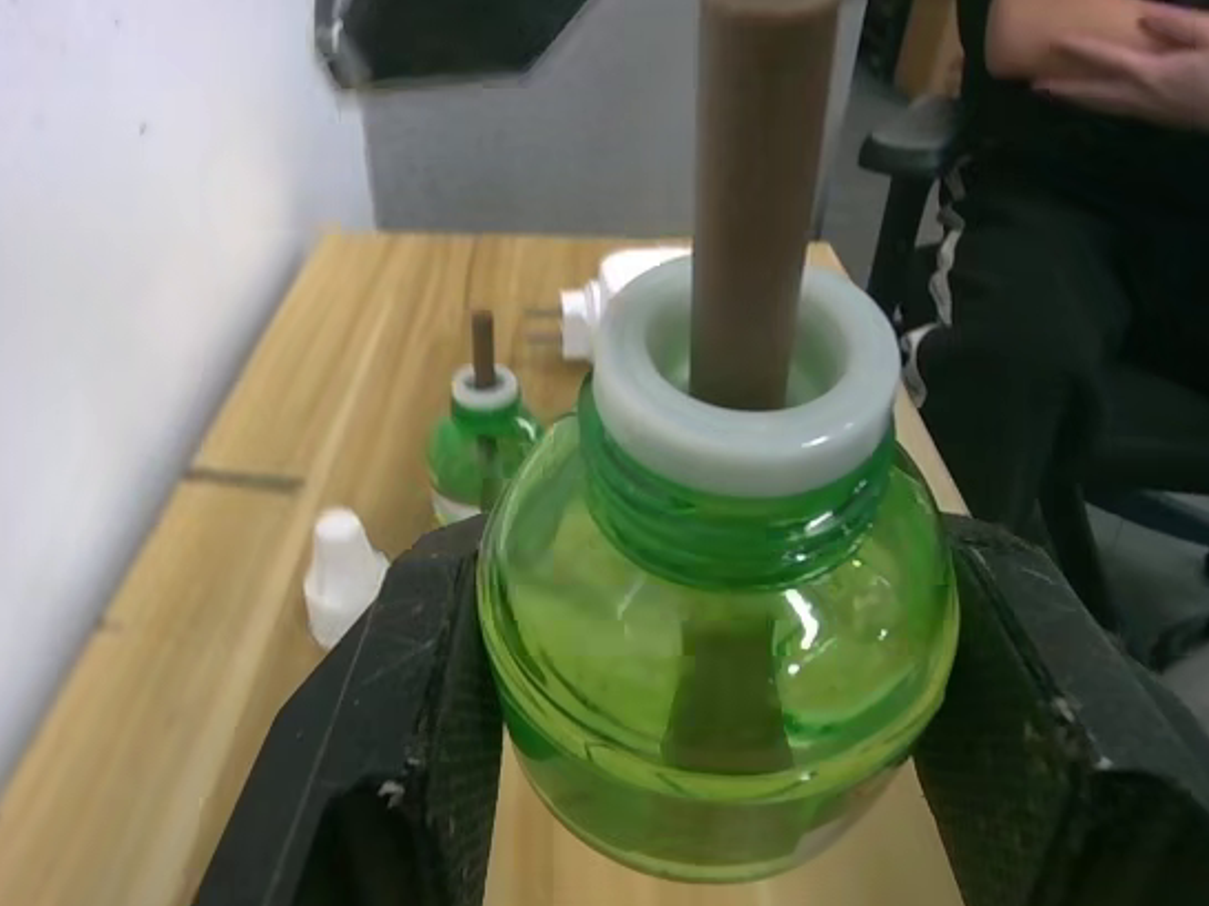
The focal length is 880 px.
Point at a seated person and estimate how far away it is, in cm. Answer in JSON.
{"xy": [1159, 80], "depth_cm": 72.4}
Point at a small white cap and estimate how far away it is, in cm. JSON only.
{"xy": [339, 565], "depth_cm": 24.1}
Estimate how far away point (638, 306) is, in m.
0.068
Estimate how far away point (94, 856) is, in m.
0.210
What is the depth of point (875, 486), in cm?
6.5
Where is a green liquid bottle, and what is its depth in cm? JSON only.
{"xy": [714, 634], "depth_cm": 6.7}
